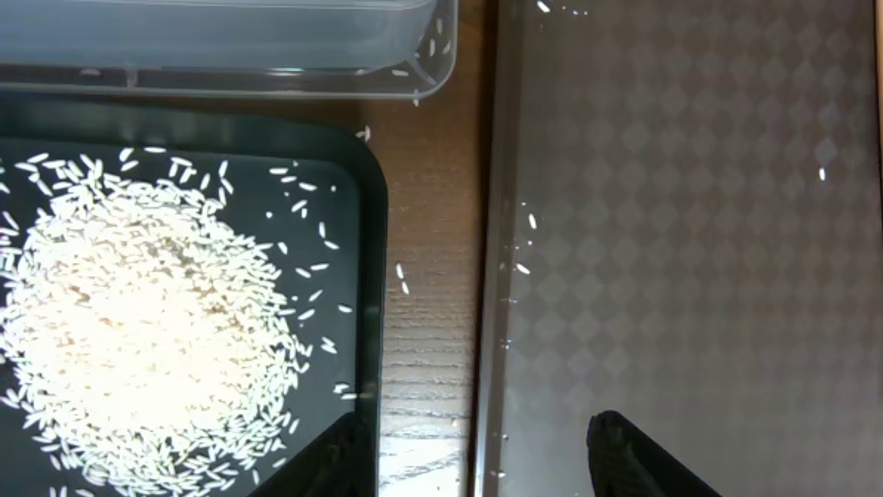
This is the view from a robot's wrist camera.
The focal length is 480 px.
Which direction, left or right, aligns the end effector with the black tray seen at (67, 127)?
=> Left, no doubt.
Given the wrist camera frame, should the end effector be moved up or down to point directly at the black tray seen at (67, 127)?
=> Move up in the image.
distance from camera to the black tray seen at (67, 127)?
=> The depth is 17.2 cm.
